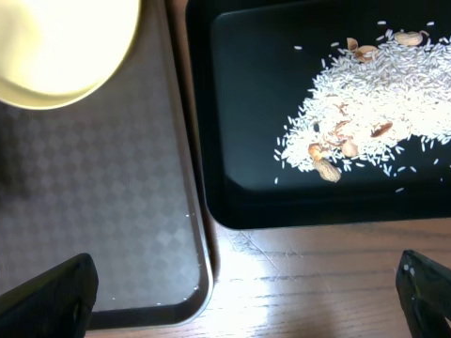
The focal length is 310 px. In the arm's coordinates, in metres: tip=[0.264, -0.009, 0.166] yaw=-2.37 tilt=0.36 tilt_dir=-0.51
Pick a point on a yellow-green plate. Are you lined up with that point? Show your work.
Yellow-green plate: pixel (39, 50)
Going straight down, the gripper lands at: (262, 189)
Gap right in the picture ≈ -0.204 m
Gap up in the picture ≈ 0.124 m
Picture right, in the arm's axes = (cos(yaw), sin(yaw)) = (cos(-2.37), sin(-2.37)) = (-0.717, -0.697)
Picture up, in the arm's axes = (-sin(yaw), cos(yaw)) = (0.697, -0.717)
Move = gap right × picture right + gap up × picture up = -0.204 × (-0.717, -0.697) + 0.124 × (0.697, -0.717) = (0.233, 0.053) m
New position = tip + move = (0.264, -0.009) + (0.233, 0.053) = (0.497, 0.044) m
Distance to move = √(0.233² + 0.053²) = 0.239 m
Lined up (within 0.02 m)? 0.239 ≥ 0.02, so no
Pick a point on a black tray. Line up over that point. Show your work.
Black tray: pixel (255, 74)
Going straight down, the gripper lands at: (262, 189)
Gap right in the picture ≈ -0.007 m
Gap up in the picture ≈ 0.099 m
Picture right, in the arm's axes = (cos(yaw), sin(yaw)) = (cos(-2.37), sin(-2.37)) = (-0.717, -0.697)
Picture up, in the arm's axes = (-sin(yaw), cos(yaw)) = (0.697, -0.717)
Move = gap right × picture right + gap up × picture up = -0.007 × (-0.717, -0.697) + 0.099 × (0.697, -0.717) = (0.074, -0.066) m
New position = tip + move = (0.264, -0.009) + (0.074, -0.066) = (0.338, -0.075) m
Distance to move = √(0.074² + (-0.066)²) = 0.099 m
Lined up to begin with (within 0.02 m)? 0.099 ≥ 0.02, so no
